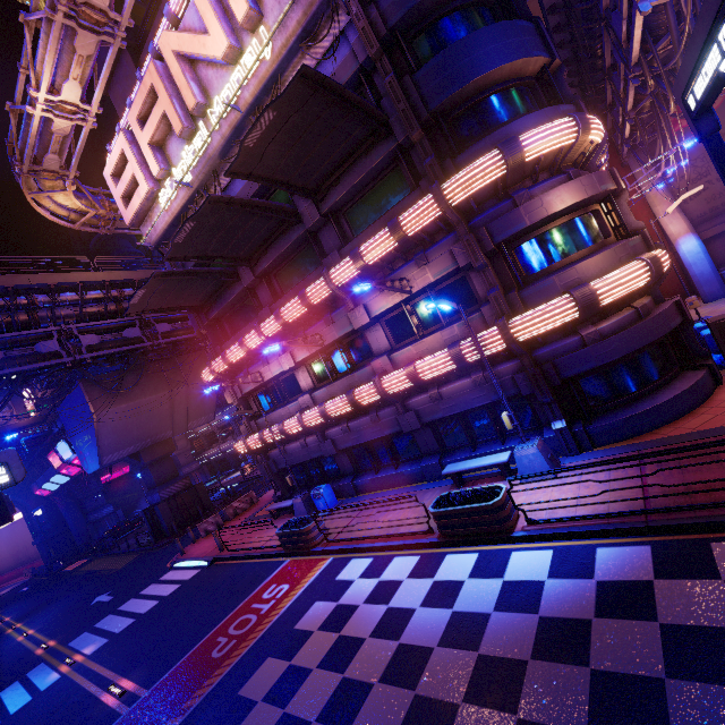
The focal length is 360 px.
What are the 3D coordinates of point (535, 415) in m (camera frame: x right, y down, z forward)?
(5.95, 1.82, 12.49)

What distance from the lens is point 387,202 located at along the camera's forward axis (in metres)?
13.8

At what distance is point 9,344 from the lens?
21.7 meters

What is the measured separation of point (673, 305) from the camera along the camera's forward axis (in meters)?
11.4

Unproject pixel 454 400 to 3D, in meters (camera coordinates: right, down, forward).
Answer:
(3.43, 1.41, 13.45)

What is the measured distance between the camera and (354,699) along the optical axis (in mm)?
6711

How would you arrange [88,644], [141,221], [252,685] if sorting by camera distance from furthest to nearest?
1. [141,221]
2. [88,644]
3. [252,685]

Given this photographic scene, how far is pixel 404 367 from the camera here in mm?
13320

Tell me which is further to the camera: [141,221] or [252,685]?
[141,221]

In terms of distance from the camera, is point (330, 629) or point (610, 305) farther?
point (610, 305)

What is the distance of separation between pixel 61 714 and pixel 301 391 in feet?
44.2

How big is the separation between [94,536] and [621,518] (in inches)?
2294

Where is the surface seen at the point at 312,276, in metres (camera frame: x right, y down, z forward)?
(-2.20, -3.73, 15.81)

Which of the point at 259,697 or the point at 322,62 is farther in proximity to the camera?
the point at 322,62

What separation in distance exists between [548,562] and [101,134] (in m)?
90.4

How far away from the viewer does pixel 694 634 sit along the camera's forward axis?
514 cm

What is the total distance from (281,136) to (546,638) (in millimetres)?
13570

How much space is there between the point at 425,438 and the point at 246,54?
53.6 feet

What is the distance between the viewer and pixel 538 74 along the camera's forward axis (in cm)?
1194

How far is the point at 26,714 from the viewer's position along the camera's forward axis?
11969 millimetres

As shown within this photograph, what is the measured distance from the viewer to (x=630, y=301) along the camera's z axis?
11281 mm

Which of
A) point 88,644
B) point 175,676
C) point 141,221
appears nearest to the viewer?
point 175,676

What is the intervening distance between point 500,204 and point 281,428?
531 inches
